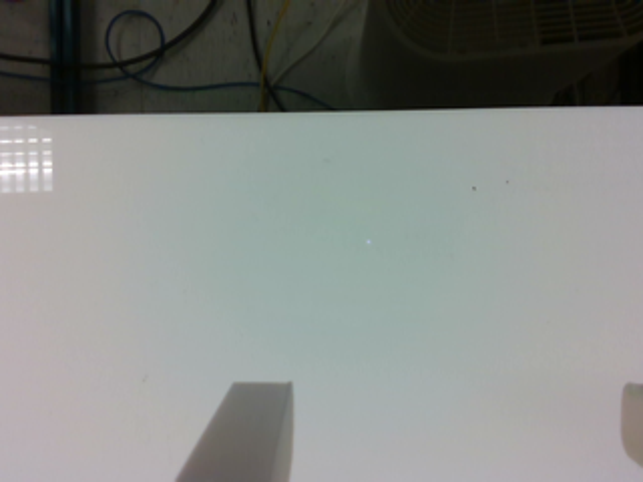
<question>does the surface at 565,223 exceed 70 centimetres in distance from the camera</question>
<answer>no</answer>
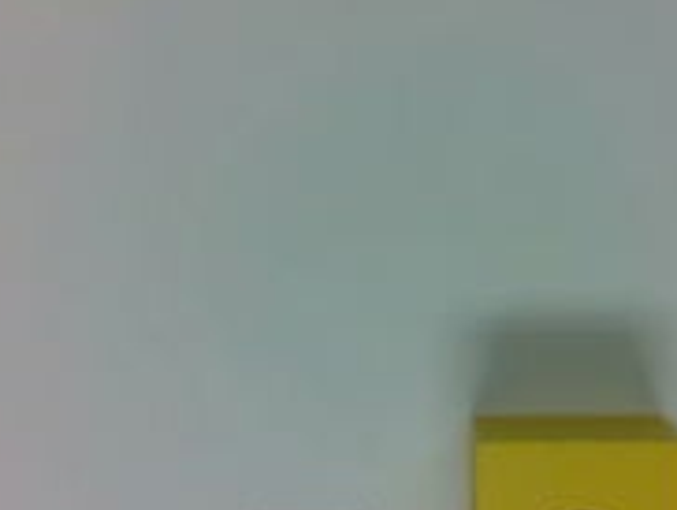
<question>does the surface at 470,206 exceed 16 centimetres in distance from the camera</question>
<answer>yes</answer>
